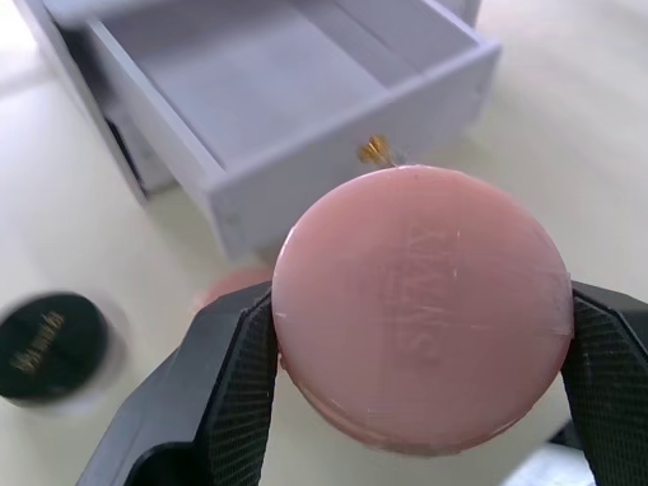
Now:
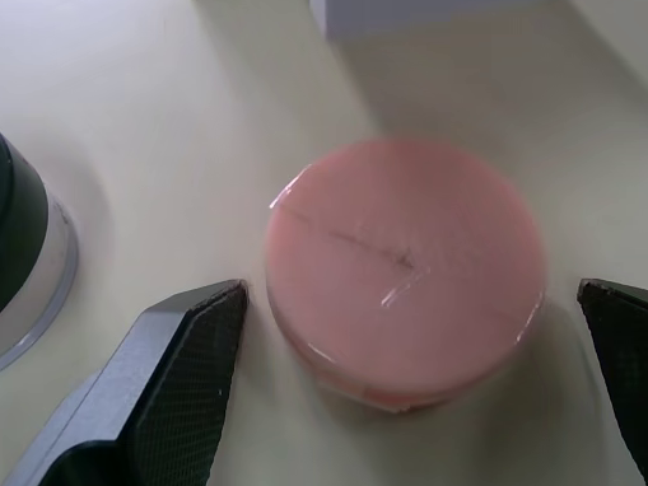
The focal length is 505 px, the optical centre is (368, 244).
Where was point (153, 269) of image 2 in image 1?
[142, 339]
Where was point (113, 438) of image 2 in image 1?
on the gripper
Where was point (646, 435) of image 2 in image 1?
on the gripper
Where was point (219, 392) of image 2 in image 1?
on the gripper
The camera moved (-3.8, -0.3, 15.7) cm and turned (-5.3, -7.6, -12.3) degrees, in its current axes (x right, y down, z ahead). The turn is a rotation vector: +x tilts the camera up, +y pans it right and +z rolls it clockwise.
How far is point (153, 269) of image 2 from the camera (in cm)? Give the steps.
Match in image 1: (142, 339)
Lens distortion: small
With the camera's turn undone = (142, 339) rotated by (5.3, 7.6, 12.3) degrees = (210, 248)
Parallax in x = 210 - 153 = 57 px
Pixels from centre = 210 - 368 = -158 px
Depth = (focal length × move right - pixels from centre × move ahead) / parallax = (505 × (-3.8) - (-158) × 15.7) / 57 = (-1919 - (-2480.6)) / 57 = 561.6 / 57 = 9.9 cm
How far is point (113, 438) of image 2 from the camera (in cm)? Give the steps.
Match in image 1: it moves with the camera, so can't triangulate
Depth ≈ 5.5 cm
